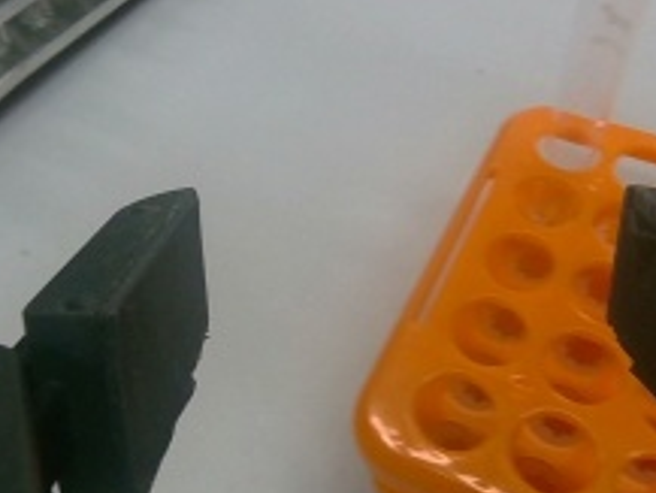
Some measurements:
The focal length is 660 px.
Looking at this photo, what's the depth of the spot at (213, 192), in centimeters?
25.7
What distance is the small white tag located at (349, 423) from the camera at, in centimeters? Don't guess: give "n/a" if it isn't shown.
n/a
Can you see the orange rack?
yep
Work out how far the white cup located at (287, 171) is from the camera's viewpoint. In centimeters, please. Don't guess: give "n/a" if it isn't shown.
n/a
Camera-to-spot at (612, 434) range, in centimeters?
13.9
